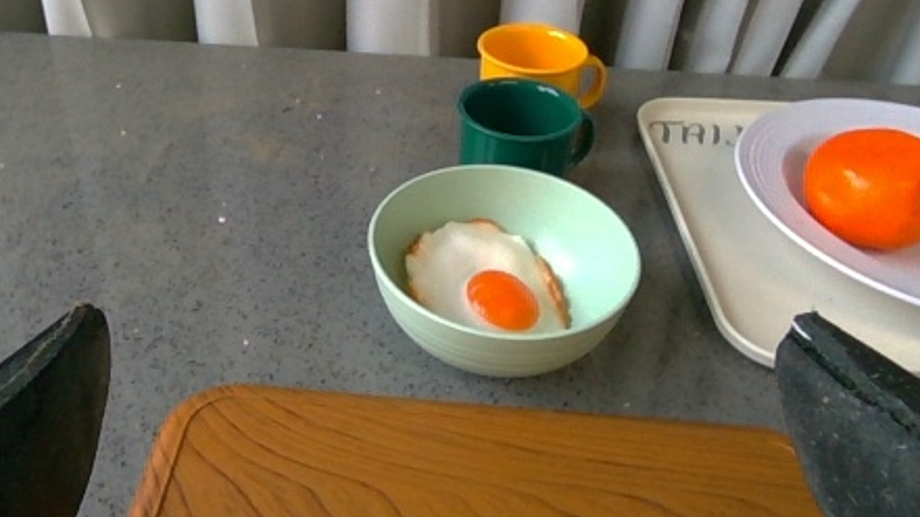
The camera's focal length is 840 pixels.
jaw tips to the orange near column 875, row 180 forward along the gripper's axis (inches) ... 12.2
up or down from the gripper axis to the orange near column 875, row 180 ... down
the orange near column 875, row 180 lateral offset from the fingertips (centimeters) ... 27.4 right
